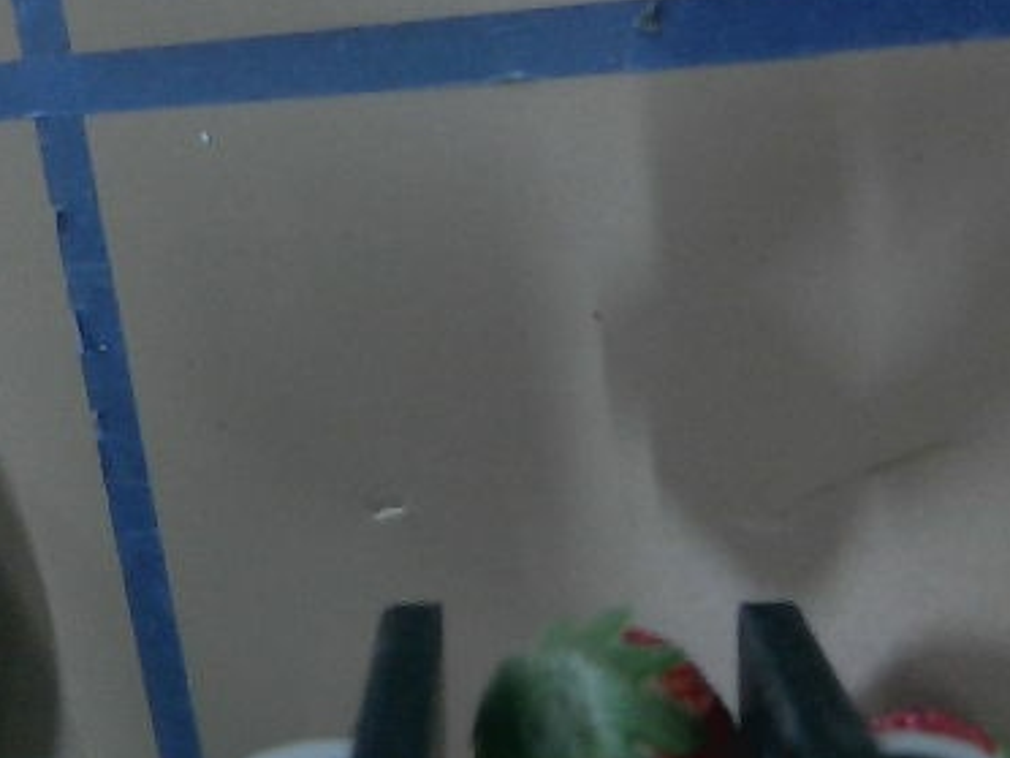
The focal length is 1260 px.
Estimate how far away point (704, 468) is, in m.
0.183
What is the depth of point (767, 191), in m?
0.169
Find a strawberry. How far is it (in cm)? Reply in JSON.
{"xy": [601, 737], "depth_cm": 14.0}
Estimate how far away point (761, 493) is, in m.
0.180
